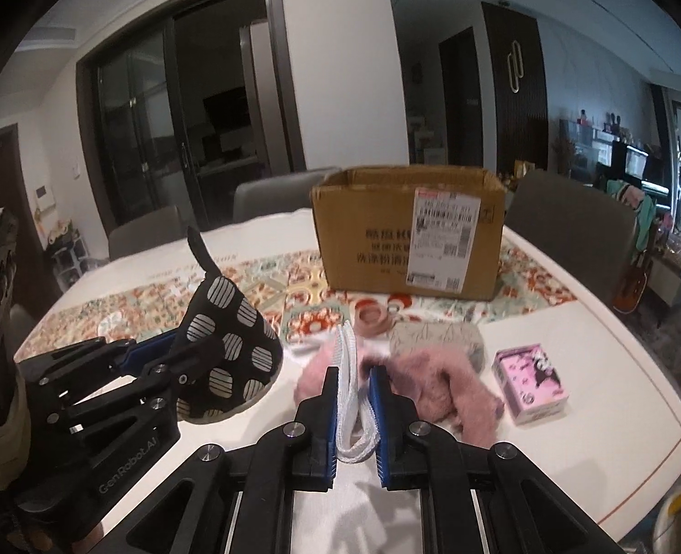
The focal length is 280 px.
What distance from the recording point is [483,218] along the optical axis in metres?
0.278

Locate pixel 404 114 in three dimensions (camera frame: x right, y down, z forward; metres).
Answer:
(0.343, -0.913, 1.364)

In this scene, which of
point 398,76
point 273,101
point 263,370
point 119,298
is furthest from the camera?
point 273,101

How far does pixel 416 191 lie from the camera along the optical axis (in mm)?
290

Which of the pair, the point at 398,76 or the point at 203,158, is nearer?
the point at 398,76

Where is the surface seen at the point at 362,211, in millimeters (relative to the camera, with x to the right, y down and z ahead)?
(25, -77, 324)

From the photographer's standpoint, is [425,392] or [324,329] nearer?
[425,392]

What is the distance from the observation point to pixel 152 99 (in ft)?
4.134

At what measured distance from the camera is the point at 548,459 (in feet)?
0.478

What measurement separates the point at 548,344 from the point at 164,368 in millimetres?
350

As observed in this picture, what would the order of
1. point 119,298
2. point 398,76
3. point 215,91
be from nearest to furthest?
point 119,298, point 398,76, point 215,91

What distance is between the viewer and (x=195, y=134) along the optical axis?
10.153 feet

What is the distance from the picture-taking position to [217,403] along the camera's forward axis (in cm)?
15.6

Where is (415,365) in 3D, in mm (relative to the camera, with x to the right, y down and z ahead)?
(60, 71, 213)

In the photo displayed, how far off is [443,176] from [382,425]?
0.405m

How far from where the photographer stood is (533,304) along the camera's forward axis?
0.314 metres

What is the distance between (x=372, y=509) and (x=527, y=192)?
68.7 centimetres

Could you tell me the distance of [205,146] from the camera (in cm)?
323.1

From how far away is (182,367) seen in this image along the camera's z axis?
119 millimetres

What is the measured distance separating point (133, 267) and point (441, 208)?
2.775 ft

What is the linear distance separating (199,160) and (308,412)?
4.131 metres

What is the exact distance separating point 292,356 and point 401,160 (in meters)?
1.470

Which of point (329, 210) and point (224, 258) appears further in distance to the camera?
point (224, 258)
